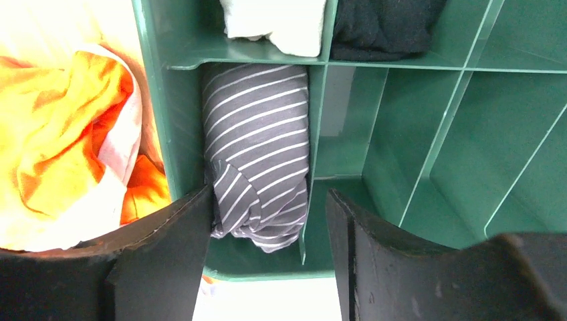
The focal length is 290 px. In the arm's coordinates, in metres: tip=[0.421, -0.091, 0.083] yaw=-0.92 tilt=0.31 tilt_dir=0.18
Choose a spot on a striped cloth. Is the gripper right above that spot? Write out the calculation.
Striped cloth: at (255, 93)
Going straight down, the gripper lands at: (269, 193)
Error right in the picture ≈ -0.004 m
Error up in the picture ≈ 0.051 m
Picture right, in the arm's axes = (cos(yaw), sin(yaw)) = (cos(-0.92), sin(-0.92)) = (0.606, -0.796)
Picture up, in the arm's axes = (-sin(yaw), cos(yaw)) = (0.796, 0.606)
Move = error right * picture right + error up * picture up = -0.004 * (0.606, -0.796) + 0.051 * (0.796, 0.606) = (0.038, 0.034) m
New position = tip + move = (0.421, -0.091) + (0.038, 0.034) = (0.459, -0.057) m
Length of the move = sqrt(0.038^2 + 0.034^2) = 0.051 m
Lined up (within 0.02 m)? 0.051 >= 0.02, so no
